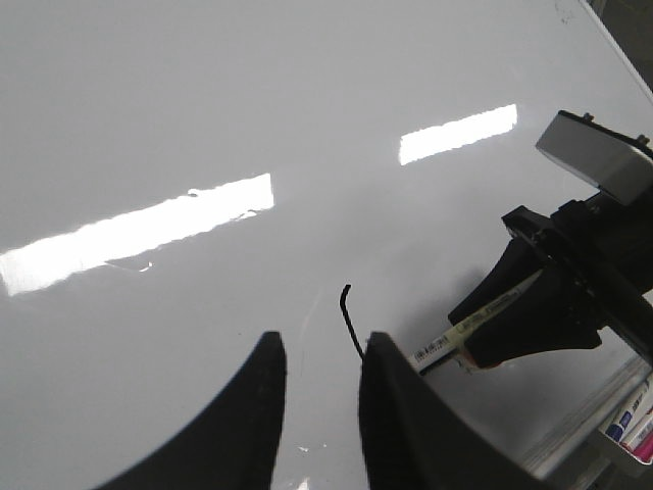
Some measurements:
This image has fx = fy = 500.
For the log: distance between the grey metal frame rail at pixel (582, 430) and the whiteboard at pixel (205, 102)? Around 37.1 cm
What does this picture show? A black mechanical gripper holds a pale marker against a glossy whiteboard that has a short dark stroke on it.
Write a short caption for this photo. A black robotic gripper holds a marker to a shiny whiteboard.
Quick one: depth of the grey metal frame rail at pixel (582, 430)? Around 38.8 cm
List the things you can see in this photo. A whiteboard, a short black line, a black gripper, a marker in its grip, more markers at the board's edge, and blurry dark fingers in the foreground.
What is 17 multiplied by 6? 17 multiplied by 6 is 102.
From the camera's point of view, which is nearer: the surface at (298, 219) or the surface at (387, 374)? The surface at (387, 374)
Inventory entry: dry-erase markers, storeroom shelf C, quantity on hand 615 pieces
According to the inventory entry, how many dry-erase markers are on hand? 615 pieces
